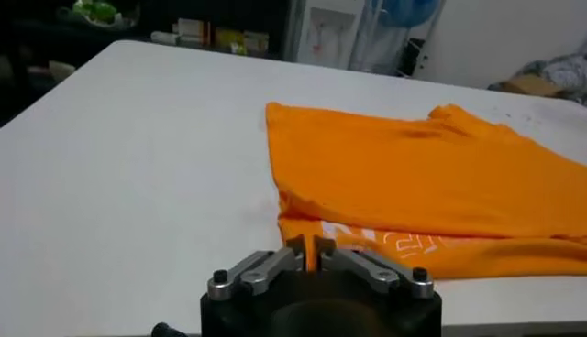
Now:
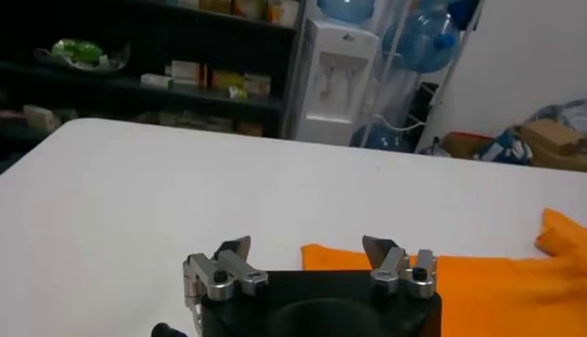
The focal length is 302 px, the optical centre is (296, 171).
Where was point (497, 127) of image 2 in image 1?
[481, 83]
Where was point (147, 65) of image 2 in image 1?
[156, 25]
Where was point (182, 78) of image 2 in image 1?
[188, 35]
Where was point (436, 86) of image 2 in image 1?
[422, 42]
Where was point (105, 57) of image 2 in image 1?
[119, 15]
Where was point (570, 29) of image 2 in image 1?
out of view
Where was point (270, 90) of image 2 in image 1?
[268, 47]
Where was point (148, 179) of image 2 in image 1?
[172, 71]
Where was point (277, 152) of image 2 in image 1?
[259, 65]
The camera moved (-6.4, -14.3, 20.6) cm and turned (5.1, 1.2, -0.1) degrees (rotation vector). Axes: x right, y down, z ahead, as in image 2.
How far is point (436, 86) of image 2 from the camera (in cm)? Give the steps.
Match in image 1: (422, 42)
Lens distortion: small
Without the rotation = (422, 42) rotated by (-5.1, -1.2, 0.1) degrees = (411, 74)
Disparity in x = 411 - 436 = -25 px
Pixels from centre = 411 - 296 = 115 px
Depth = (focal length × move right - pixels from centre × move ahead) / disparity = (302 × (-6.4) - 115 × 20.6) / (-25) = (-1932.8 - 2369) / (-25) = -4301.8 / (-25) = 172.1 cm
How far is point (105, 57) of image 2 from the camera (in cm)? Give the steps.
Match in image 1: (119, 15)
Lens distortion: small
Without the rotation = (119, 15) rotated by (-5.1, -1.2, 0.1) degrees = (118, 46)
Disparity in x = 118 - 105 = 13 px
Pixels from centre = 118 - 296 = -178 px
Depth = (focal length × move right - pixels from centre × move ahead) / disparity = (302 × (-6.4) - (-178) × 20.6) / 13 = (-1932.8 - (-3666.8)) / 13 = 1734 / 13 = 133.4 cm
